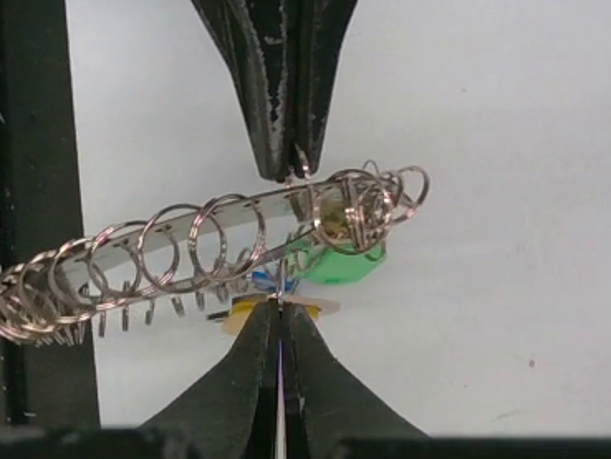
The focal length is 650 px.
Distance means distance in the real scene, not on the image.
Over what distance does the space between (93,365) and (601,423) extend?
0.29 metres

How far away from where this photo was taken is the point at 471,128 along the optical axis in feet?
1.35

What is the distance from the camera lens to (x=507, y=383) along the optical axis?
372mm

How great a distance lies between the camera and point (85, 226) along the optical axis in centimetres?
34.0

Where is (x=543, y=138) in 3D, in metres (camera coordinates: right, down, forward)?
(0.153, -0.059, 0.422)

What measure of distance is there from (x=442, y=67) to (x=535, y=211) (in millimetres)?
108

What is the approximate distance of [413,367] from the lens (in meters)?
0.36

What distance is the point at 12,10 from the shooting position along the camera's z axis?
36.4 centimetres

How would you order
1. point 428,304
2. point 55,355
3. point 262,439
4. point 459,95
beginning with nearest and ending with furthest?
1. point 262,439
2. point 55,355
3. point 428,304
4. point 459,95

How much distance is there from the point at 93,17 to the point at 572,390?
35.3 cm

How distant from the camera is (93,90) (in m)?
0.36

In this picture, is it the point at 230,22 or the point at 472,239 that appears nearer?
the point at 230,22

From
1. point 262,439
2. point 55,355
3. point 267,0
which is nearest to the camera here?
point 262,439

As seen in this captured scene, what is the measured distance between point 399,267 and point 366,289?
0.080ft

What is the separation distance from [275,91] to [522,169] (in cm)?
30.6

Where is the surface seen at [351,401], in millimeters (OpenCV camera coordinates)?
(6, 24, 88)

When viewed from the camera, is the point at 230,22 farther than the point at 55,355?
No

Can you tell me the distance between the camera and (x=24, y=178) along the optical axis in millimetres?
341

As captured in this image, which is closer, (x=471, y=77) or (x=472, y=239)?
(x=472, y=239)

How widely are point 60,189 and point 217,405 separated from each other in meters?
0.29

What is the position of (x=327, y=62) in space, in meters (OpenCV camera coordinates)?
(0.004, -0.035, 0.138)

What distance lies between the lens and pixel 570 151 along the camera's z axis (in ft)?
1.39

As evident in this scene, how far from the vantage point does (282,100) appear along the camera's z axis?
14.3cm
